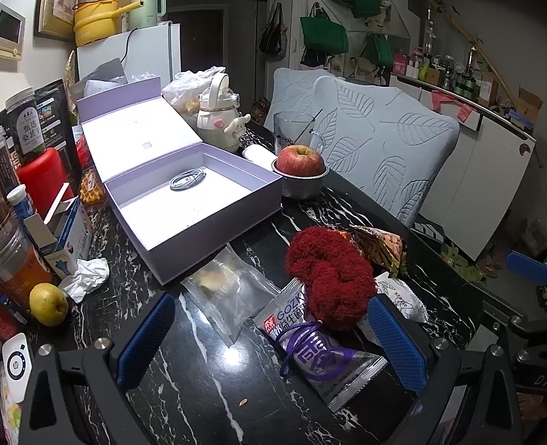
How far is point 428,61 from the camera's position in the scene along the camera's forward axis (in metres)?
1.127

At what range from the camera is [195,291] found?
0.242 meters

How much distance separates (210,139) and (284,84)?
2.275 feet

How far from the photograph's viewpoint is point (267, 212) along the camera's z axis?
0.356m

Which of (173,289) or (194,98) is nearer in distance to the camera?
(173,289)

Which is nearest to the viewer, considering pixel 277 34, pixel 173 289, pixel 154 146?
pixel 173 289

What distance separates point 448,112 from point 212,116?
4.572ft

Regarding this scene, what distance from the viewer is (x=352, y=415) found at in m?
0.149

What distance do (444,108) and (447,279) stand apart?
1.345 m

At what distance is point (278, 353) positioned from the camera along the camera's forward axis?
0.203m

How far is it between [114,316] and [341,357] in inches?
9.62

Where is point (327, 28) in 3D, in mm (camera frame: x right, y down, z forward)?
(464, -1648, 1443)

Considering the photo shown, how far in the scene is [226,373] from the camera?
0.599 feet

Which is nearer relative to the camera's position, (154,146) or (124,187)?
(124,187)

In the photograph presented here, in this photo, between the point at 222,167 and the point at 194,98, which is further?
the point at 194,98

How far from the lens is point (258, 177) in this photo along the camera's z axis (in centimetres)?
38.6

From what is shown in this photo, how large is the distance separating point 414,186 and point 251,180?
1.183ft

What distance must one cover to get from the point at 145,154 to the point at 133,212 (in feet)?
0.389

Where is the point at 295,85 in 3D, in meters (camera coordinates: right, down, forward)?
(0.102, -0.615, 0.920)

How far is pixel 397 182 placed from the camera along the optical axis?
48.4 centimetres

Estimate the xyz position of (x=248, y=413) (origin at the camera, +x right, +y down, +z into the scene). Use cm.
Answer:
(-2.0, 16.6, 15.3)

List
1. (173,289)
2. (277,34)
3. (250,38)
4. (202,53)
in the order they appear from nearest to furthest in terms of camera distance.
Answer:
(173,289)
(277,34)
(250,38)
(202,53)

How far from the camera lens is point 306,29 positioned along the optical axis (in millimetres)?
1444
